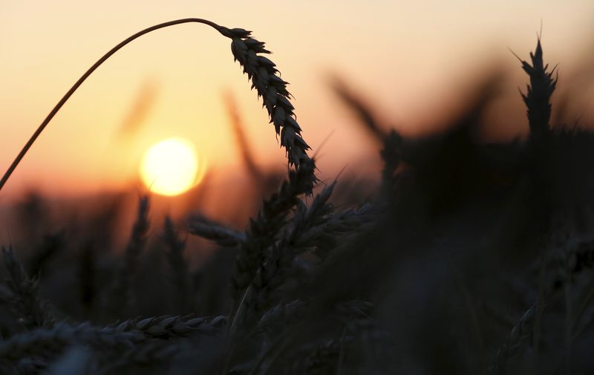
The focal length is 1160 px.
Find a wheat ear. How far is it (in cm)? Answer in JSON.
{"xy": [538, 93], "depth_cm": 72.6}
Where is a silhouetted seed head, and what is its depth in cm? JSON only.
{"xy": [270, 92], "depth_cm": 70.6}
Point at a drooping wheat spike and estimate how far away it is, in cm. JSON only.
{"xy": [268, 227], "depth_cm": 56.3}
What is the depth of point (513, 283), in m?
0.823
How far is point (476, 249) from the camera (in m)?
0.690
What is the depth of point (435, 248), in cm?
67.3
